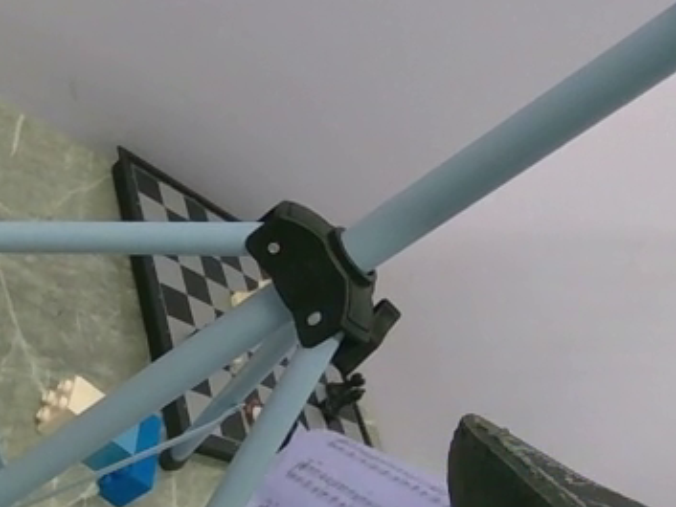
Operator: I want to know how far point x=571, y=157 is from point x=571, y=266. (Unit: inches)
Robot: Best guess: 5.3 in.
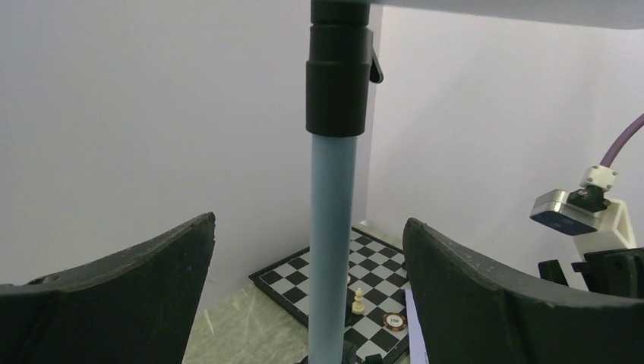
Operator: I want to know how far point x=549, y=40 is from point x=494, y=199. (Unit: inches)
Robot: Best guess: 12.5 in.
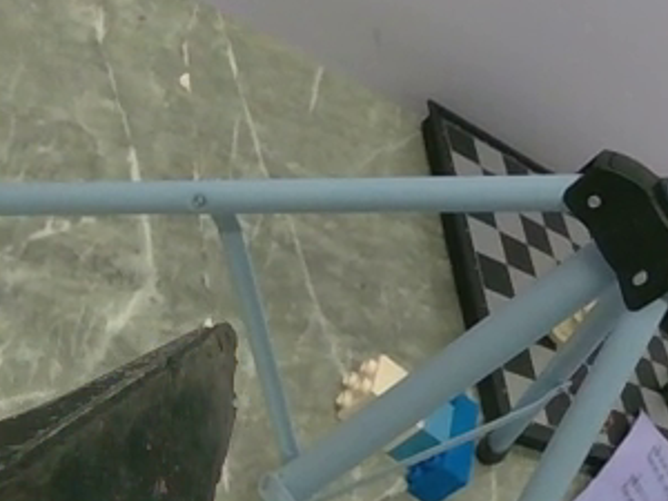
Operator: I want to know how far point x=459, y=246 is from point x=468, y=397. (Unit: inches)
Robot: Best guess: 6.3 in.
